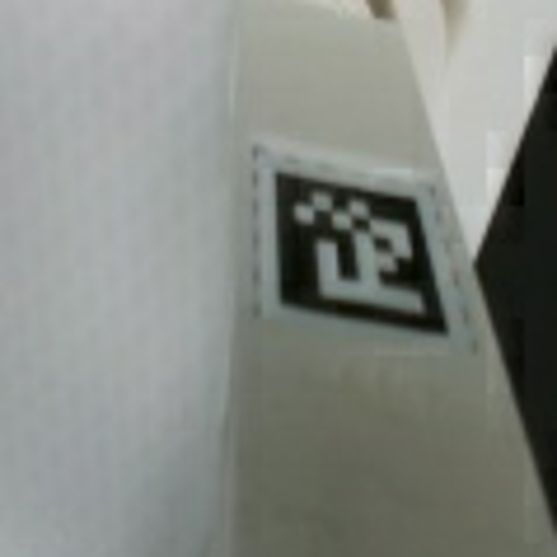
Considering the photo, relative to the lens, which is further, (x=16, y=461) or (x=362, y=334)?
(x=16, y=461)

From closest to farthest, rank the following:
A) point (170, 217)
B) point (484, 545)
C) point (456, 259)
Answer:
1. point (484, 545)
2. point (456, 259)
3. point (170, 217)

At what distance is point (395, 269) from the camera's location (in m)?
0.092

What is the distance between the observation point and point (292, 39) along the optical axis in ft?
0.431

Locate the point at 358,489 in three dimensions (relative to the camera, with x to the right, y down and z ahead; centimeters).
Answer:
(0.7, 1.1, 6.9)

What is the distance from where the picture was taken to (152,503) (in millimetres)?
211

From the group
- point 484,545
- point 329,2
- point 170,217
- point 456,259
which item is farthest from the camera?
point 170,217

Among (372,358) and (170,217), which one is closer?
(372,358)

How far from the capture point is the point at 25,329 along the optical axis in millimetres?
198

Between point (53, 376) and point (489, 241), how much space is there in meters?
0.118

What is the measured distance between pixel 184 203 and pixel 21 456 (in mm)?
60

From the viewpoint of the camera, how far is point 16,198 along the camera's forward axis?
0.190 m

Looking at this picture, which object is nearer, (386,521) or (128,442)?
(386,521)

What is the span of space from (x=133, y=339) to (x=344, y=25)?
0.087 m

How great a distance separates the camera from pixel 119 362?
0.201m

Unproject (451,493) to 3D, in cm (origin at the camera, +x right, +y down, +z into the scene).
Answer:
(1.7, 1.2, 7.0)

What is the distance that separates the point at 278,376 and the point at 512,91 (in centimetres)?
10.3

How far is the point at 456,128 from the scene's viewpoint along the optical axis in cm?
16.2

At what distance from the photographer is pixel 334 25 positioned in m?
0.138

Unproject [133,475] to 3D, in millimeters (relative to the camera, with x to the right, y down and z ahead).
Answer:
(-40, 31, 209)

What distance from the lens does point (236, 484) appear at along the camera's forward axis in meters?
0.067
